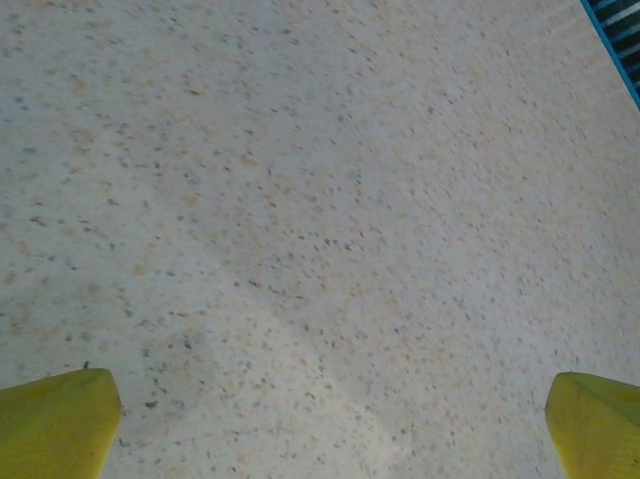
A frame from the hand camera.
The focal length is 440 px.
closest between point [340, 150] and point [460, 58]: point [340, 150]
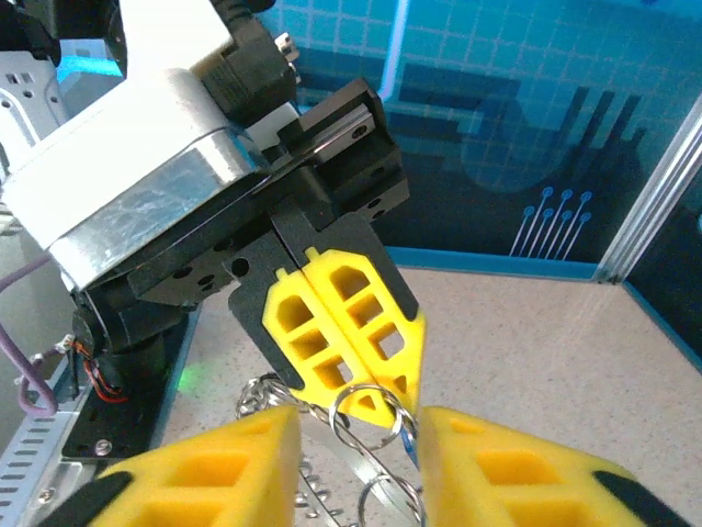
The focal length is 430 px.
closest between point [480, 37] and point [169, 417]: point [169, 417]
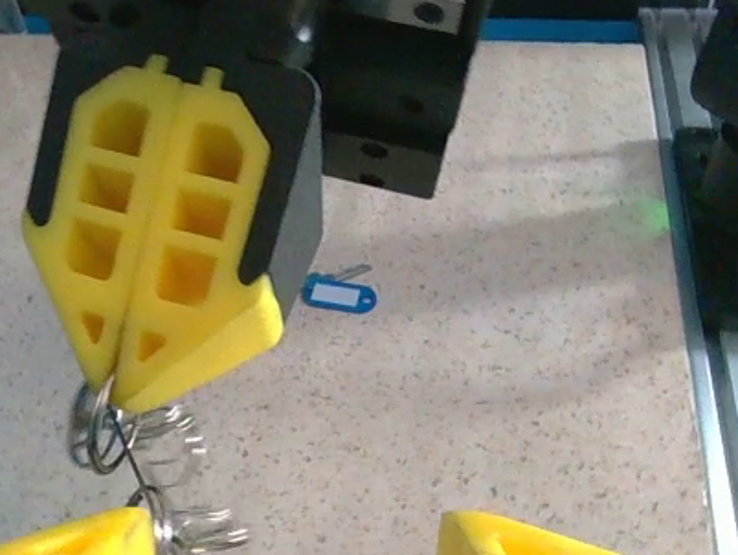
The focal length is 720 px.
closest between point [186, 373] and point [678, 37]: point [186, 373]
